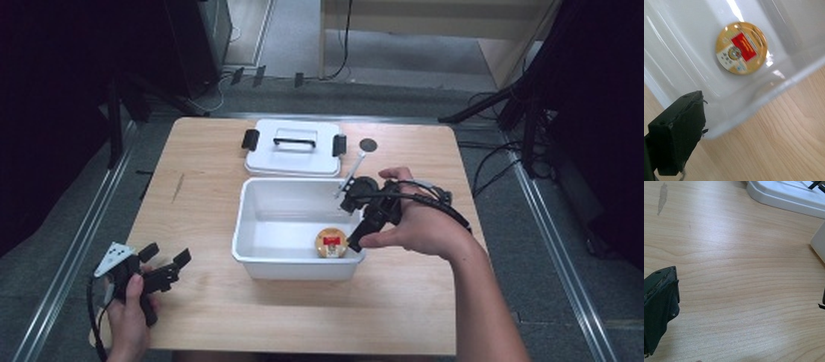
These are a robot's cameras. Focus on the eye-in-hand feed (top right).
What would you say the width of the round gold tin located at (742, 47) is in mm?
Answer: 71
How far does the camera sit from the round gold tin located at (742, 47) in mm?
Answer: 231
